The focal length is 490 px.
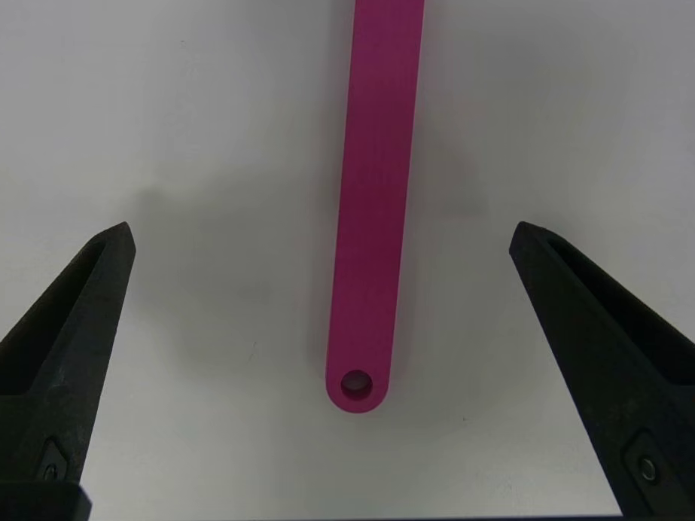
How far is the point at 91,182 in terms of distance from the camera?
0.471 feet

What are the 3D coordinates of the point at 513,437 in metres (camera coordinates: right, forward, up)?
(0.050, 0.155, -0.054)

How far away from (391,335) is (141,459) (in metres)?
0.092

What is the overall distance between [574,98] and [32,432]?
153mm

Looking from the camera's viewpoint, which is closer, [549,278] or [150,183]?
[549,278]

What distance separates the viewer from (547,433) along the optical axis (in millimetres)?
155

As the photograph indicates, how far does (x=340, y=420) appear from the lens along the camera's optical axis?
153mm

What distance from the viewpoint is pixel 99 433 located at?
5.94 inches

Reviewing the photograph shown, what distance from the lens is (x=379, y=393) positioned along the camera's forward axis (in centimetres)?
14.1

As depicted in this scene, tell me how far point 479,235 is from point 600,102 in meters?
0.050

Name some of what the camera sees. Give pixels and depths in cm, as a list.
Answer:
- pink strip [373,196]: 13.4 cm

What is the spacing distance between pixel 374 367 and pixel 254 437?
47 millimetres

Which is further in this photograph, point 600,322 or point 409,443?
point 409,443

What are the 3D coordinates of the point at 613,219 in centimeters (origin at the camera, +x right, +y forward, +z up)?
(7.6, 15.0, 1.2)

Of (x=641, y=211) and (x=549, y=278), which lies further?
(x=641, y=211)

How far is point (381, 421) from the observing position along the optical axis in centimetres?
15.3

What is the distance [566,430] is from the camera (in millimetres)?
155

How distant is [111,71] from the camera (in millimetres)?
141
